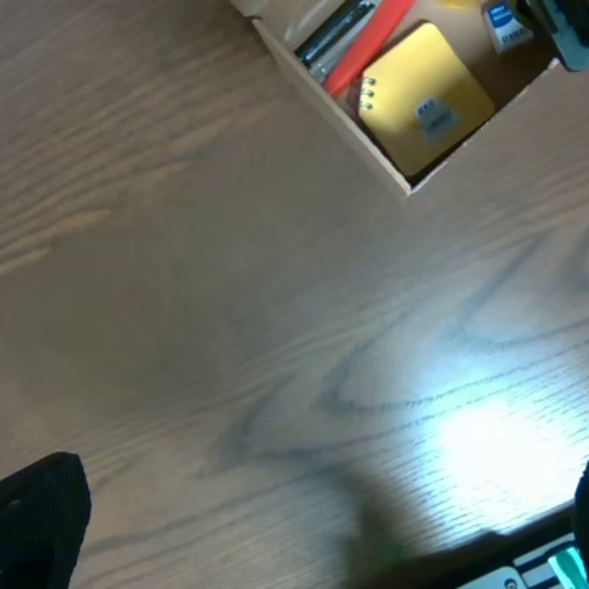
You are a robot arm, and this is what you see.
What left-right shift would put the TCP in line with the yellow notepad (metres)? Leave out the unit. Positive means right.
+0.070
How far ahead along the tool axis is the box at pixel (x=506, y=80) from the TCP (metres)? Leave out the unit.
0.337
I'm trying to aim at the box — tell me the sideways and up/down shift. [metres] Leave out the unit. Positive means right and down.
(+0.129, -0.044)
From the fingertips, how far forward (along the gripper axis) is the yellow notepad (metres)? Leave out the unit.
0.325
